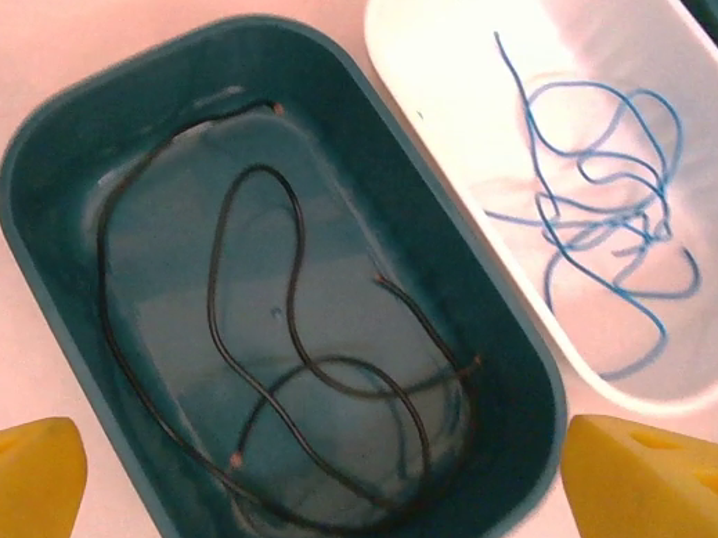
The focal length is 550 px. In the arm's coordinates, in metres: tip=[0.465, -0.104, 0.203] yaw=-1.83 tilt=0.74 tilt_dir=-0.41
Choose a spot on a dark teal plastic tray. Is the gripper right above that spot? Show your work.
Dark teal plastic tray: pixel (382, 216)
Spot straight below the gripper: (275, 416)
Gap right in the picture: about 0.055 m
Gap up in the picture: about 0.098 m
Picture right, in the arm's axes = (cos(yaw), sin(yaw)) = (cos(-1.83), sin(-1.83)) = (-0.256, -0.967)
Picture up, in the arm's axes = (-sin(yaw), cos(yaw)) = (0.967, -0.256)
Move = gap right * picture right + gap up * picture up = 0.055 * (-0.256, -0.967) + 0.098 * (0.967, -0.256) = (0.081, -0.078) m
Goal = tip + move = (0.465, -0.104) + (0.081, -0.078) = (0.546, -0.182) m
Length of the move = sqrt(0.081^2 + (-0.078)^2) = 0.112 m
Lined up (within 0.02 m)? 0.112 >= 0.02, so no
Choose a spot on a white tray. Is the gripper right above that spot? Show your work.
White tray: pixel (578, 7)
Spot straight below the gripper: (275, 416)
Gap right in the picture: about 0.175 m
Gap up in the picture: about 0.226 m
Picture right, in the arm's axes = (cos(yaw), sin(yaw)) = (cos(-1.83), sin(-1.83)) = (-0.256, -0.967)
Picture up, in the arm's axes = (-sin(yaw), cos(yaw)) = (0.967, -0.256)
Move = gap right * picture right + gap up * picture up = 0.175 * (-0.256, -0.967) + 0.226 * (0.967, -0.256) = (0.174, -0.227) m
Goal = tip + move = (0.465, -0.104) + (0.174, -0.227) = (0.639, -0.331) m
Length of the move = sqrt(0.174^2 + (-0.227)^2) = 0.286 m
Lined up (within 0.02 m)? 0.286 >= 0.02, so no
